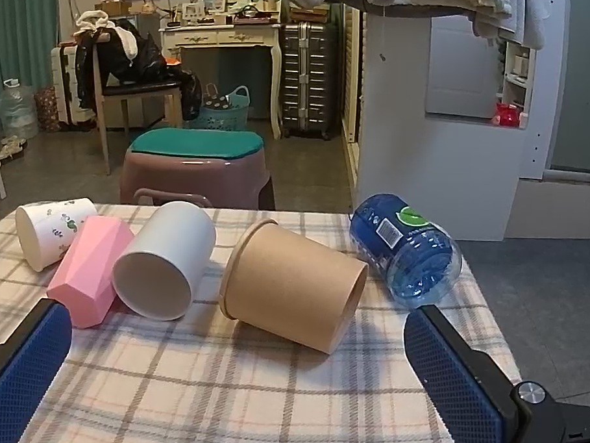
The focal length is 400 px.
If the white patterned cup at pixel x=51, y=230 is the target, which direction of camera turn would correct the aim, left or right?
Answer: left
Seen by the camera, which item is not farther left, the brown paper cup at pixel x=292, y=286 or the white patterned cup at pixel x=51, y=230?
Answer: the brown paper cup
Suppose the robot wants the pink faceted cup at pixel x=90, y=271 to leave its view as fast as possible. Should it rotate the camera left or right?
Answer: right
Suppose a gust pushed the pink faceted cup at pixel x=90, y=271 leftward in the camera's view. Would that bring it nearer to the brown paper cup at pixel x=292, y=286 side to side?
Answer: no
